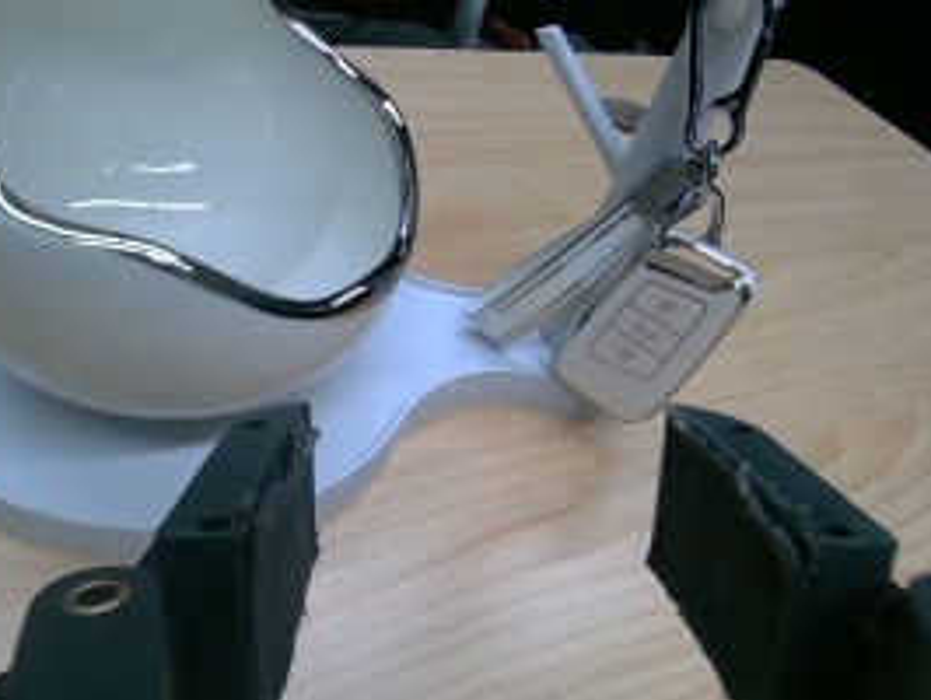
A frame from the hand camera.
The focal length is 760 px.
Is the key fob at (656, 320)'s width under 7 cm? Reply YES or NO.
YES
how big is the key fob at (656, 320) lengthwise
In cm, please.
6.5 cm
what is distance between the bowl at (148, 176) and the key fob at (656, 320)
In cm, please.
16.7 cm
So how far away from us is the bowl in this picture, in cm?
24.1 cm
